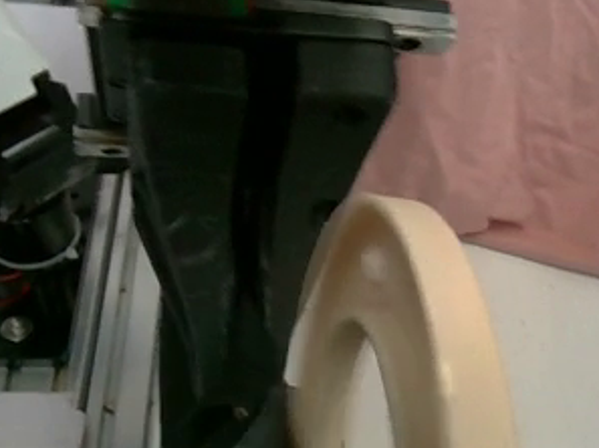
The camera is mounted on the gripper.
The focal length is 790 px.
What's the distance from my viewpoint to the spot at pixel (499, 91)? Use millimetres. 566 millimetres.
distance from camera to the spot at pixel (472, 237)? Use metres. 0.630 metres.
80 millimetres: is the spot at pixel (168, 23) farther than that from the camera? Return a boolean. True
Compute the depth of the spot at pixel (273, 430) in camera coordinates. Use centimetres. 13.4 centimetres.
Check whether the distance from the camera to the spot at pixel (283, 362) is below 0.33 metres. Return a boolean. True
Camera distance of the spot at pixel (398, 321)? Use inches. 4.0 inches.
